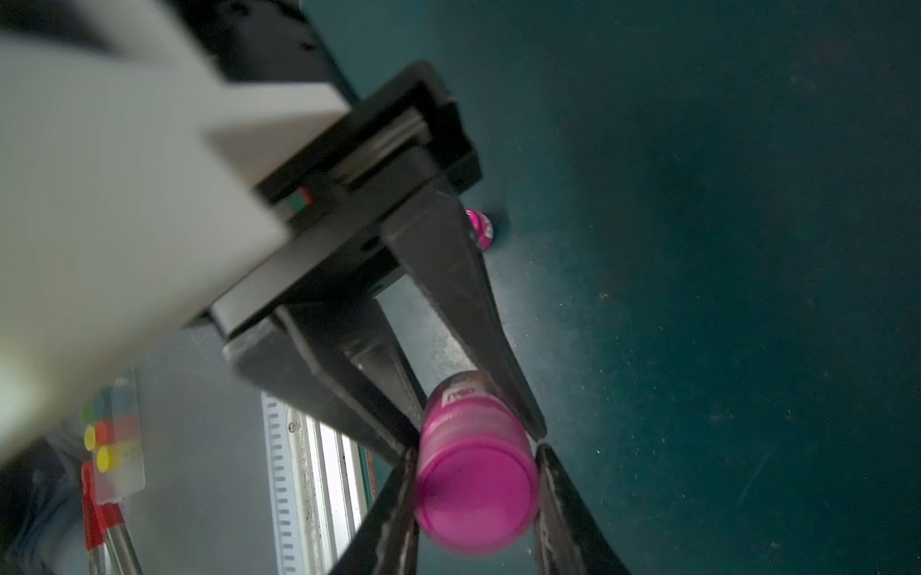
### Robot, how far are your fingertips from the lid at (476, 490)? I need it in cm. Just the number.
1.5

